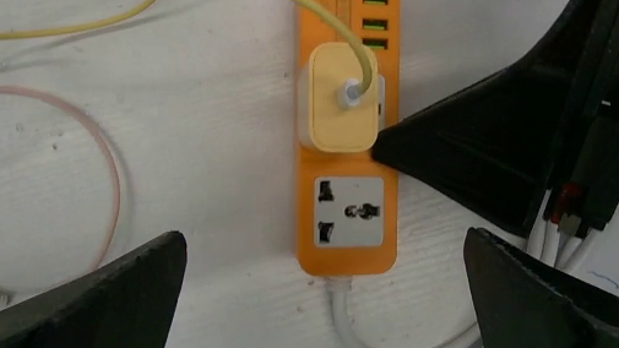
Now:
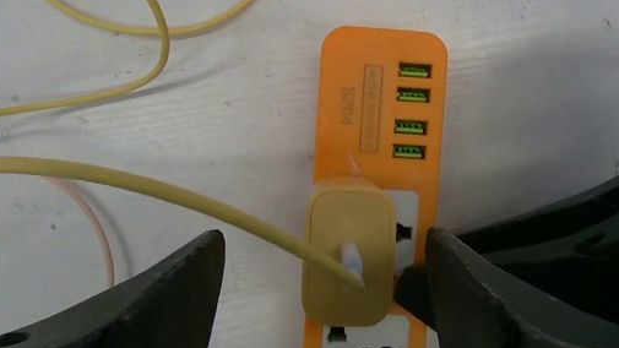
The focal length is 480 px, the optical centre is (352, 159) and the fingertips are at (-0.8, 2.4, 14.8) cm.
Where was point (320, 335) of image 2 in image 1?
[312, 193]
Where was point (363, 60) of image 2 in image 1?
out of view
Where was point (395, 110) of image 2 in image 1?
[362, 11]
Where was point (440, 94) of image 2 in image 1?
out of view
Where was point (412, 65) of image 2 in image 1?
out of view
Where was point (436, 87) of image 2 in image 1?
out of view
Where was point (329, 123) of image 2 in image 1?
[309, 21]
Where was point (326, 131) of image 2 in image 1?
[308, 29]
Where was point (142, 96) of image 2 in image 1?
[133, 27]
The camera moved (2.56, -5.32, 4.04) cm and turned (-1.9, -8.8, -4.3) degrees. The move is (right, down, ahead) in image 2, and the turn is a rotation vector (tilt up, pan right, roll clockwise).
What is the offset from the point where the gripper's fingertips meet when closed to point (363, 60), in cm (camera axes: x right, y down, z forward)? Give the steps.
Same point in image 1: out of view, so can't triangulate
Depth by eye: about 18.1 cm
Right of the camera = (x - centre x) * depth / focal length = (363 - 352) * 18.1 / 480 = 0.4 cm
Down from the camera = (y - centre y) * depth / focal length = (60 - 159) * 18.1 / 480 = -3.7 cm
From the fingertips = (right, down, depth) - fingertips = (0.4, -3.7, 18.1) - (-0.8, 2.4, 14.8) = (1.2, -6.1, 3.3) cm
Would the fingertips close on that exact spot? no
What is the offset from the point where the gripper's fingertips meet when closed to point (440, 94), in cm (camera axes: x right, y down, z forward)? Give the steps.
Same point in image 1: out of view, so can't triangulate
Depth by eye: about 18.1 cm
Right of the camera = (x - centre x) * depth / focal length = (440 - 352) * 18.1 / 480 = 3.3 cm
Down from the camera = (y - centre y) * depth / focal length = (94 - 159) * 18.1 / 480 = -2.5 cm
From the fingertips = (right, down, depth) - fingertips = (3.3, -2.5, 18.1) - (-0.8, 2.4, 14.8) = (4.1, -4.9, 3.3) cm
Would the fingertips close on that exact spot? no
